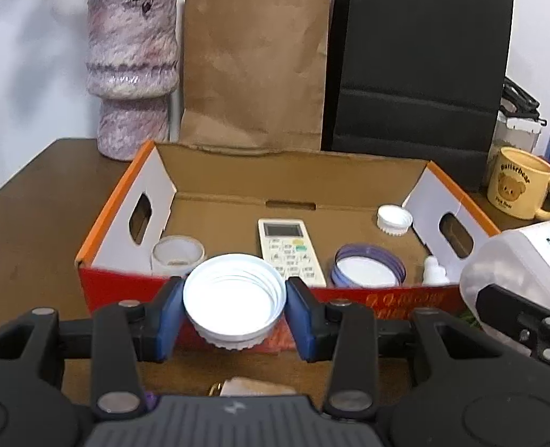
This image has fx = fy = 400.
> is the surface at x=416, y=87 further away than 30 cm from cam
Yes.
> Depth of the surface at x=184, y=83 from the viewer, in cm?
Roughly 54.3 cm.
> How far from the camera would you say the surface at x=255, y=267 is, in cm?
Roughly 14.9 cm.
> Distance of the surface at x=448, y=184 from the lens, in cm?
Roughly 40.3 cm.
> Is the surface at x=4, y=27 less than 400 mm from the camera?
No.
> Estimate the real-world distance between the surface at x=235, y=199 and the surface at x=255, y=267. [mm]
Roughly 314 mm.
